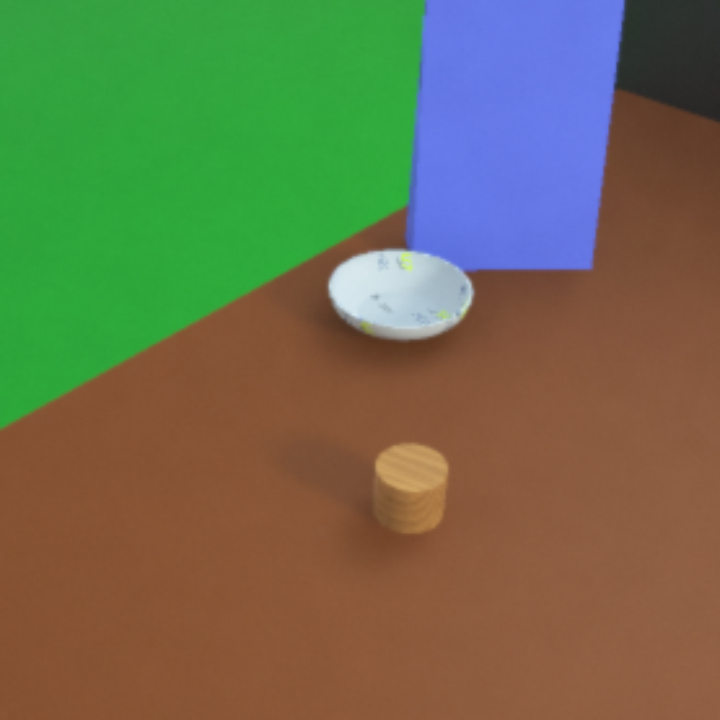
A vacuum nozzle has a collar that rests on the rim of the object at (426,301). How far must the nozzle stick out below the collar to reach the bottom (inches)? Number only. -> 0.8
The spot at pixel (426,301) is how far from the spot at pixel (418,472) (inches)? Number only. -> 8.6
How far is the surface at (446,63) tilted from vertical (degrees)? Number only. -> 14
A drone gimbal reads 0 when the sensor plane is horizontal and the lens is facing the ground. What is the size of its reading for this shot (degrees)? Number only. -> 54
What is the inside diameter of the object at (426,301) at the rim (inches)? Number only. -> 3.7
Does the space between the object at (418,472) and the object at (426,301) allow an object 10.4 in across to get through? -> No.
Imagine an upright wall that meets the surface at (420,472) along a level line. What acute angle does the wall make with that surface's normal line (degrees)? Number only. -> 0
